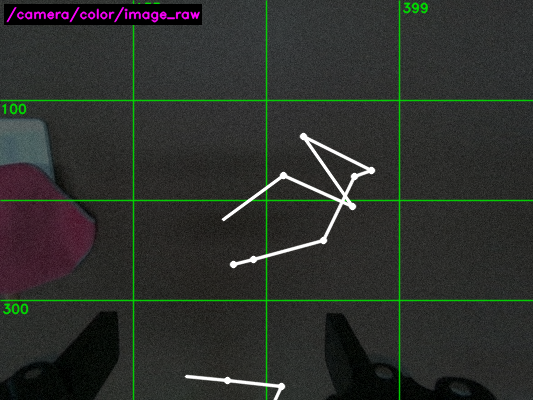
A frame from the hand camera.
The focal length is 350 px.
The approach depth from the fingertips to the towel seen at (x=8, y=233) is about 26 centimetres.
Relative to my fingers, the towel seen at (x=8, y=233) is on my left.
